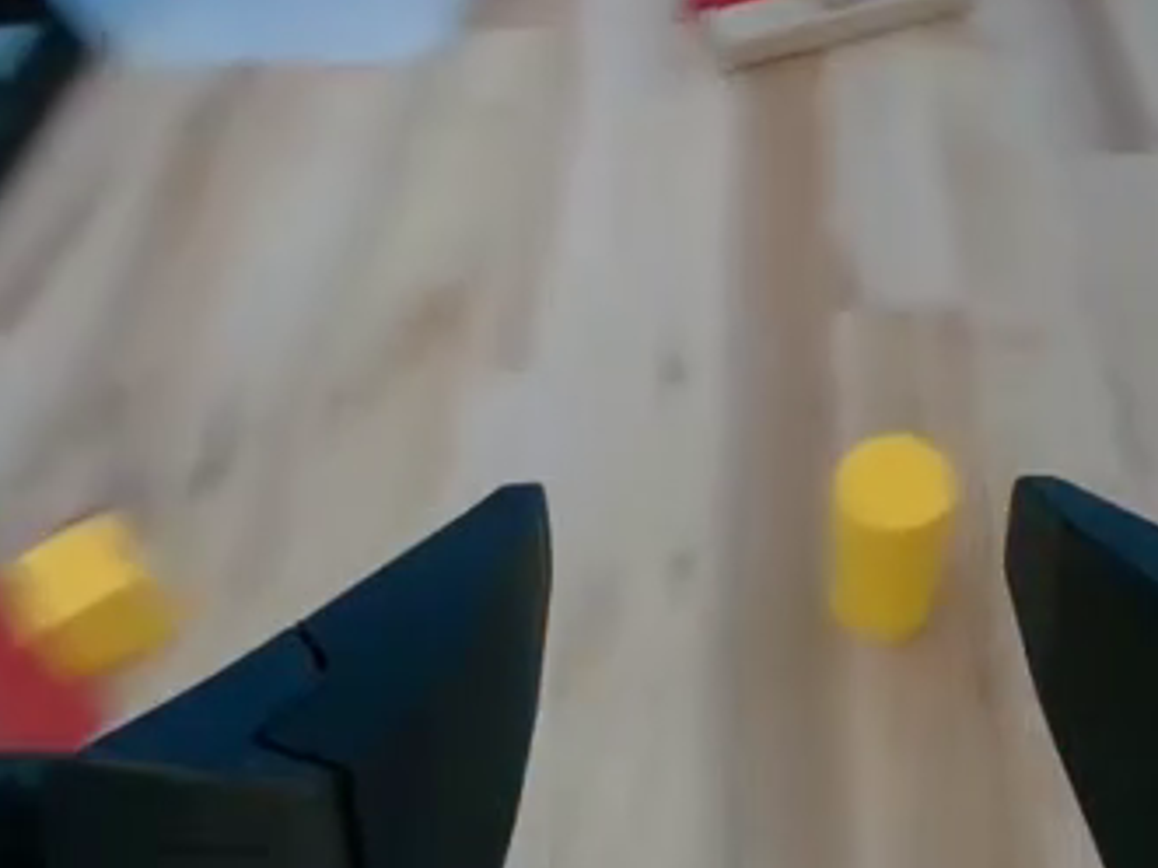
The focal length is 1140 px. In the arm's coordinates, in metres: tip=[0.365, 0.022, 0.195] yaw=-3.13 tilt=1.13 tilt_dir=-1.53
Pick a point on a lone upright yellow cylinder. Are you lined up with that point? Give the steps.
Lone upright yellow cylinder: at (890, 530)
Where the gripper would land if it went straight down: below the picture
Offset right in the picture ≈ 0.033 m
Offset up in the picture ≈ 0.098 m
Picture right, in the arm's axes = (cos(yaw), sin(yaw)) = (cos(-3.13), sin(-3.13)) = (-1.000, -0.012)
Picture up, in the arm's axes = (-sin(yaw), cos(yaw)) = (0.012, -1.000)
Move = offset right × picture right + offset up × picture up = 0.033 × (-1.000, -0.012) + 0.098 × (0.012, -1.000) = (-0.032, -0.098) m
Target = tip + move = (0.365, 0.022) + (-0.032, -0.098) = (0.333, -0.076) m
Distance to move = √((-0.032)² + (-0.098)²) = 0.103 m
Lined up (within 0.02 m)? 0.103 ≥ 0.02, so no
